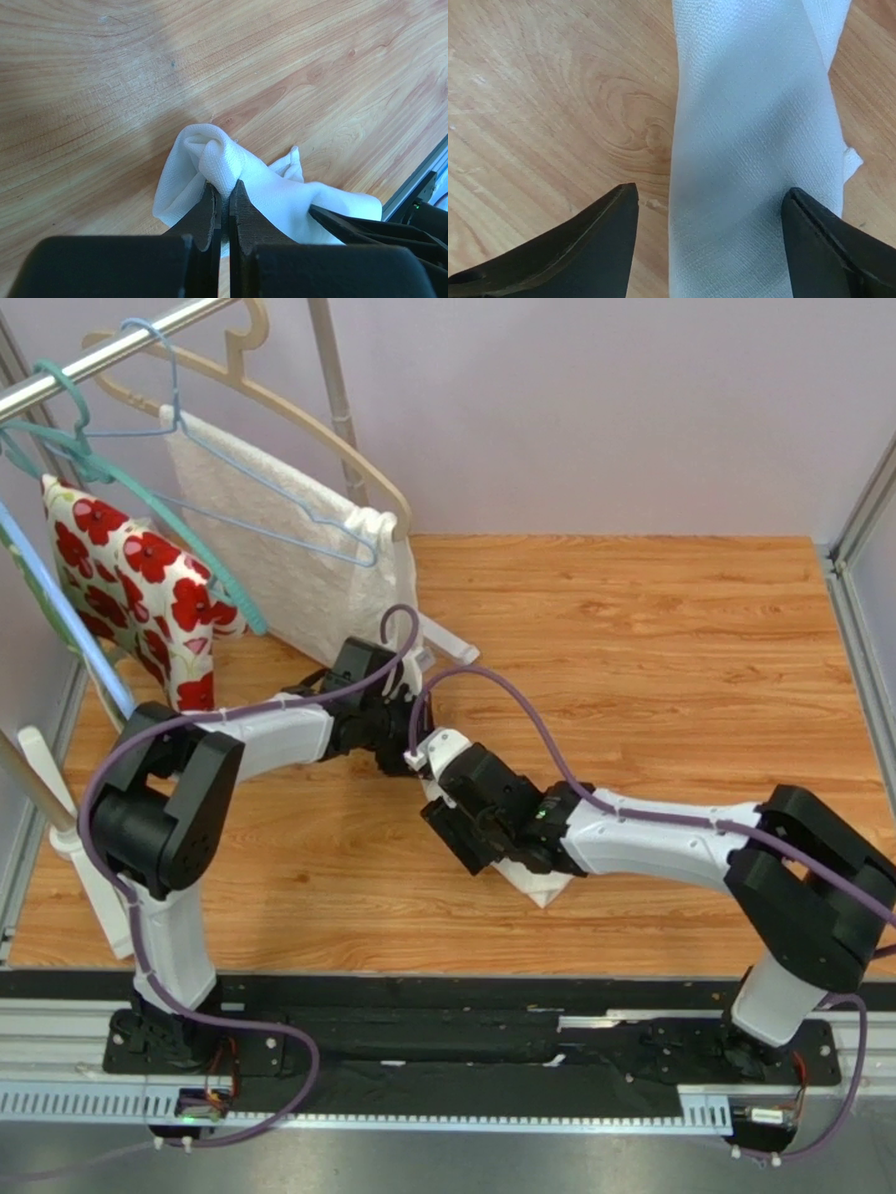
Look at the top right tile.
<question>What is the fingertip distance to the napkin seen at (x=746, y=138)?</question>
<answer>0.024 metres</answer>
